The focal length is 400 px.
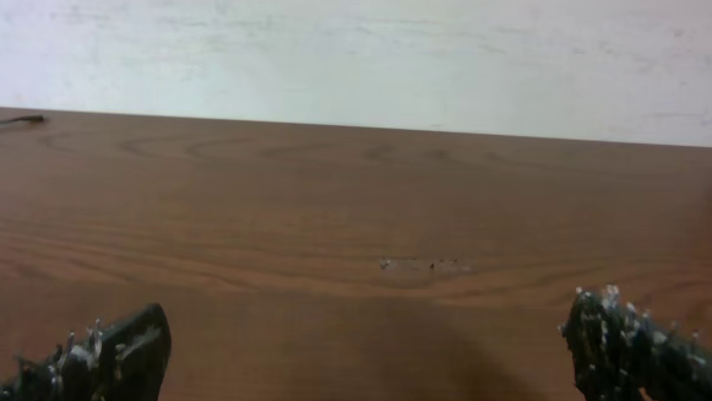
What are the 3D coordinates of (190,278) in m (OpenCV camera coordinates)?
(-0.138, 0.065, 0.331)

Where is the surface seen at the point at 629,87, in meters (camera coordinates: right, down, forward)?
(0.374, -0.154, 0.536)

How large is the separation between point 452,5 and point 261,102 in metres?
0.293

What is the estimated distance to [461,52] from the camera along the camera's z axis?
52.6cm

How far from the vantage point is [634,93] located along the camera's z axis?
0.539 meters

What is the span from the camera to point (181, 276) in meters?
0.333

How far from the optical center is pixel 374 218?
413 millimetres

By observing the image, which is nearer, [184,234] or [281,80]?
[184,234]

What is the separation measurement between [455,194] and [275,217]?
207 mm

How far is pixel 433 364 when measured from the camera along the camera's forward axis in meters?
0.276

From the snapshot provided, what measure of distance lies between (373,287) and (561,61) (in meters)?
0.413

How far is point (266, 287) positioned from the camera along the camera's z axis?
328 millimetres

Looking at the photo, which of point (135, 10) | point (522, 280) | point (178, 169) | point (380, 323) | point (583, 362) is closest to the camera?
point (583, 362)

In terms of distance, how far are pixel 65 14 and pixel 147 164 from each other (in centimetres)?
25.9

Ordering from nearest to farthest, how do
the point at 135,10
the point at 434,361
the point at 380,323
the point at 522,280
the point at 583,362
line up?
the point at 583,362 → the point at 434,361 → the point at 380,323 → the point at 522,280 → the point at 135,10

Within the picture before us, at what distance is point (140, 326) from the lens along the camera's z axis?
3.21 inches

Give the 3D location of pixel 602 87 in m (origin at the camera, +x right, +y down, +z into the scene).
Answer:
(0.338, -0.155, 0.538)

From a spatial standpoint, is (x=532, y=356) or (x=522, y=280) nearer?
(x=532, y=356)

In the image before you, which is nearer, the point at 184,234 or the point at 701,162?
the point at 184,234

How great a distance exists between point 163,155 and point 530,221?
44.6cm

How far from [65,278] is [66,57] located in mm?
403

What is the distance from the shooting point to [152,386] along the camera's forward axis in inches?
3.43

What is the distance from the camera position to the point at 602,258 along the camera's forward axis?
1.246ft
